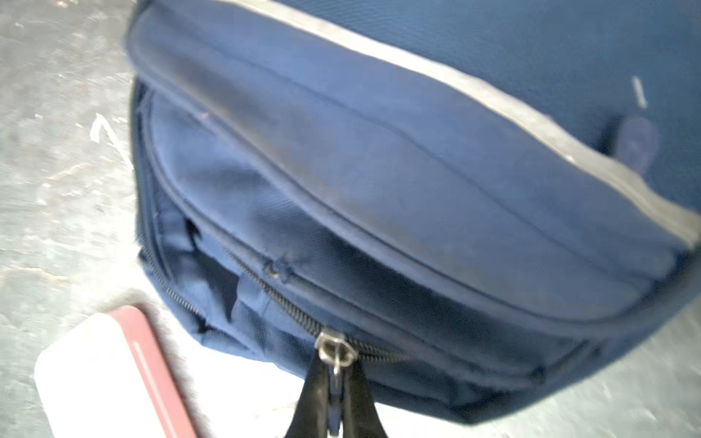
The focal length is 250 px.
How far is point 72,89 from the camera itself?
24.8cm

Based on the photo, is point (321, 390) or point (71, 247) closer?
point (321, 390)

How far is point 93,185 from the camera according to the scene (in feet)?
0.78

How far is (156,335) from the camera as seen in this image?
0.21 meters

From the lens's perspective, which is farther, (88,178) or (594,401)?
(88,178)

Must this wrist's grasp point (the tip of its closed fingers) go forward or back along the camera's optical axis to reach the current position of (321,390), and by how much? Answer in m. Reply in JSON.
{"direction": "back", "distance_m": 0.026}

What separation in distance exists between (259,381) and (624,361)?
10.10 inches

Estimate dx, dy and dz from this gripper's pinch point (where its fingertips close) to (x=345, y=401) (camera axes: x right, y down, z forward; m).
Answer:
(0.004, -0.005, -0.029)

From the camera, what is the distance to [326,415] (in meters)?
0.06

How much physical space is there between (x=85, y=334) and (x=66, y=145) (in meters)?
0.18

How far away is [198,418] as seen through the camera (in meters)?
0.20

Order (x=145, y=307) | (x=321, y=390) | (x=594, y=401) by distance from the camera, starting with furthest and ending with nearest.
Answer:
(x=145, y=307) > (x=594, y=401) > (x=321, y=390)

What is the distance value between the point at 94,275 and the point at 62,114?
158 mm

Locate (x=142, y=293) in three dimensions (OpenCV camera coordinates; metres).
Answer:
(-0.175, 0.063, 0.221)

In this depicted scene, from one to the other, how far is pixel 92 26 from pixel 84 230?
19.4 centimetres

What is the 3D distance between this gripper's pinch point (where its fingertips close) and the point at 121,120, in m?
0.29

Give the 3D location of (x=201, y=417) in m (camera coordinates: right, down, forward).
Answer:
(-0.113, 0.155, 0.205)

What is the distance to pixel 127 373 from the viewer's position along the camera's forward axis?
0.19 metres

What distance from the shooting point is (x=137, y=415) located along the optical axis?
0.601 ft

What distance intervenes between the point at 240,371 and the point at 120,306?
12.7 cm

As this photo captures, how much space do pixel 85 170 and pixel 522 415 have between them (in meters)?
0.42

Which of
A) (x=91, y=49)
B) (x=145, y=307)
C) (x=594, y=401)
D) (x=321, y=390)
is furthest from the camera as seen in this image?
(x=91, y=49)

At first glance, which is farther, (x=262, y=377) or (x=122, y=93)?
(x=122, y=93)

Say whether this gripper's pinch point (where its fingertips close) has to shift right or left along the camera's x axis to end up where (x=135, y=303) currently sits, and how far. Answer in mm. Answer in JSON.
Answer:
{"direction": "left", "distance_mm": 181}

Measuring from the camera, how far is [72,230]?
23.8cm

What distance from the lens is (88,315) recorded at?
22.9cm

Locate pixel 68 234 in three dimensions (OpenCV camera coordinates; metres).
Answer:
(-0.261, 0.014, 0.238)
